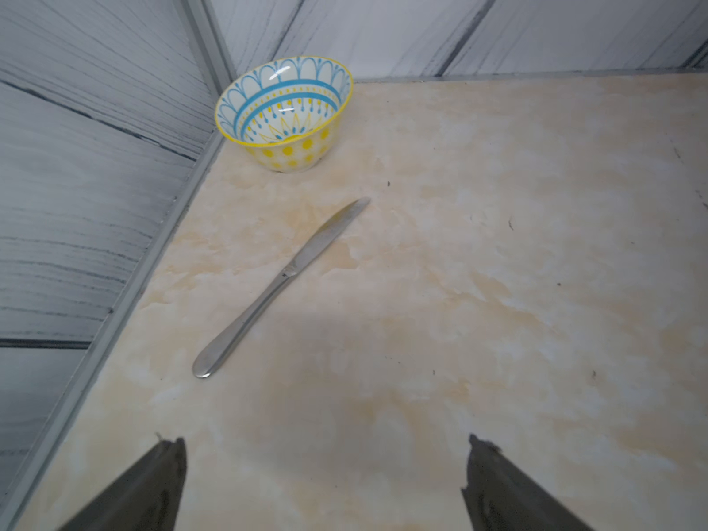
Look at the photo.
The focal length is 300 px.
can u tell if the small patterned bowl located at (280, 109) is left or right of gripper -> left
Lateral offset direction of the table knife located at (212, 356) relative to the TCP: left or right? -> left
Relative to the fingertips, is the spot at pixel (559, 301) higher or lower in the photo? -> higher
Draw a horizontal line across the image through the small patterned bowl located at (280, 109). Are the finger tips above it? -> no
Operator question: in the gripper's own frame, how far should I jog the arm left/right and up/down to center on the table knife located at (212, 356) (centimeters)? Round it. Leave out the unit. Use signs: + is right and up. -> [-7, -5]
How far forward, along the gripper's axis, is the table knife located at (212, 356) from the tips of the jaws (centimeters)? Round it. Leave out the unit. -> 10
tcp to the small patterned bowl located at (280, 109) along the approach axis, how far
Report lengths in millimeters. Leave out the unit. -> 295
